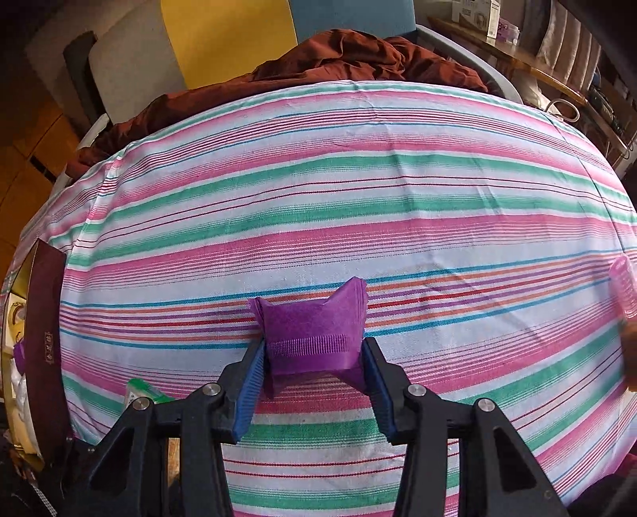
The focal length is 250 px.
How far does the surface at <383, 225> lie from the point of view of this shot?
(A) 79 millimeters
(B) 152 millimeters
B

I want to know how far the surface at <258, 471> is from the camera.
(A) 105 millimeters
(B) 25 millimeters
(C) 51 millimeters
A

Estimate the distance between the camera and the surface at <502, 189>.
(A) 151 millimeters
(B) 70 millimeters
A

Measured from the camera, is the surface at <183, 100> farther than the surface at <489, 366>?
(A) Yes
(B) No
A

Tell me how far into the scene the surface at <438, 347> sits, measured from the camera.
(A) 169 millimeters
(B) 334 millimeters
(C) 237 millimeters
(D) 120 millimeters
D

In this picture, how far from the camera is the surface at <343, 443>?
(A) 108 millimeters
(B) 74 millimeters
A

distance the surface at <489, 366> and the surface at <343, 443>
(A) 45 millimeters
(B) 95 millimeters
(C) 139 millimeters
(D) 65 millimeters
B

